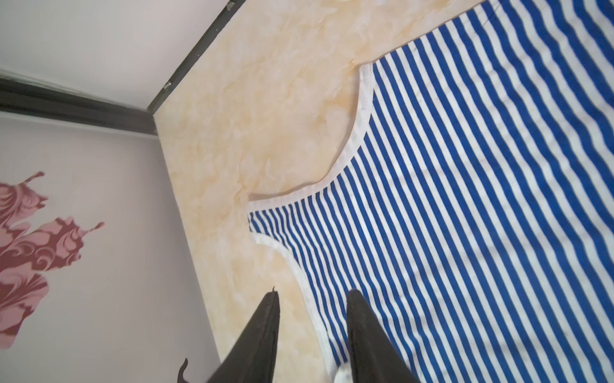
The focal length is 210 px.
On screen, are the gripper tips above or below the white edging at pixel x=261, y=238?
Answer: Below.
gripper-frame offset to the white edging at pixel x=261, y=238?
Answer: 5.8 cm left, then 9.0 cm down, then 15.1 cm forward.
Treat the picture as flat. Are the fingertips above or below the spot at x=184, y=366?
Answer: Above.
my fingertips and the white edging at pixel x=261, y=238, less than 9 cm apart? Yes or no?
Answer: No.
